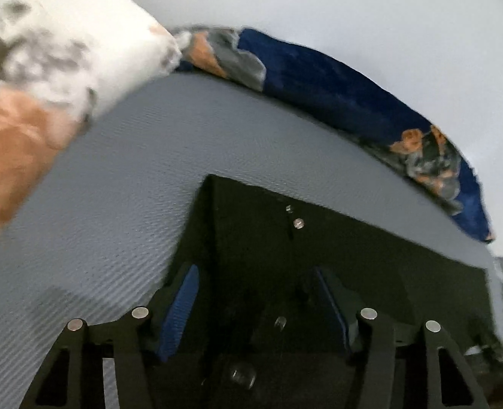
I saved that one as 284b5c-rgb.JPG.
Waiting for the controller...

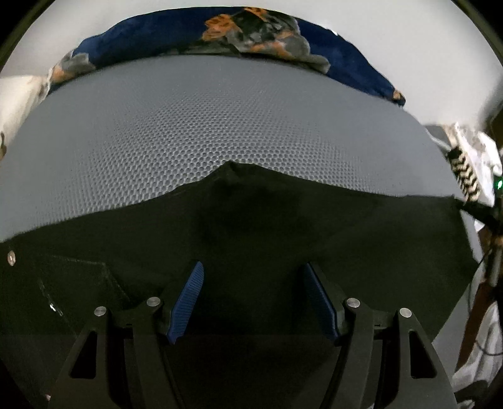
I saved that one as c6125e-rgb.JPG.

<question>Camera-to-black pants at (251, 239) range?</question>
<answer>approx. 132 mm</answer>
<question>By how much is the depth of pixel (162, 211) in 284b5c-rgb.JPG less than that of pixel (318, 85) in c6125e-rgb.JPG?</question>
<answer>122 mm</answer>
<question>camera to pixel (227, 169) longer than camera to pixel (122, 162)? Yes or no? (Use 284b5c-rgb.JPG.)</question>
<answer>yes</answer>
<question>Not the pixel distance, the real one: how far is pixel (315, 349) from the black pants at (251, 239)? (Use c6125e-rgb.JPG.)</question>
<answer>approx. 92 mm</answer>
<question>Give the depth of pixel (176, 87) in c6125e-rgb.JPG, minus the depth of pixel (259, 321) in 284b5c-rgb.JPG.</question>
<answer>63 mm</answer>
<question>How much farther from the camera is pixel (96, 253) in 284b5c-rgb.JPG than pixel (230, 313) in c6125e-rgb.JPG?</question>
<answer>39 mm</answer>
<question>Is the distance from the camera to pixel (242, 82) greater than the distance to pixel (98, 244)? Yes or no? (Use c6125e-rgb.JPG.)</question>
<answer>yes</answer>
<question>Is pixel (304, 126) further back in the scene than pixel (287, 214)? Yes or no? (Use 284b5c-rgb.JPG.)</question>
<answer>yes</answer>
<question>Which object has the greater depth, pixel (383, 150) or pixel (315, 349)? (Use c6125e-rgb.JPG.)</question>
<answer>pixel (383, 150)</answer>
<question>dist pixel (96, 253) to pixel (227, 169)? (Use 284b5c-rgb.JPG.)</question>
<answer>approx. 150 mm</answer>
